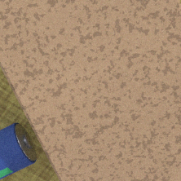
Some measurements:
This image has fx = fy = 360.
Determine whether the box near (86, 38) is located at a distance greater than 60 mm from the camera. Yes.
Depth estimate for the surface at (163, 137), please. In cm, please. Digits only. 9.8
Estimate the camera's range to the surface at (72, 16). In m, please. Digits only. 0.083
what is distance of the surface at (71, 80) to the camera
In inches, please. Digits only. 3.5
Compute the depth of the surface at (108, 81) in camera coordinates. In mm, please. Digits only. 90
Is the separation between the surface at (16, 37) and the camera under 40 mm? No.
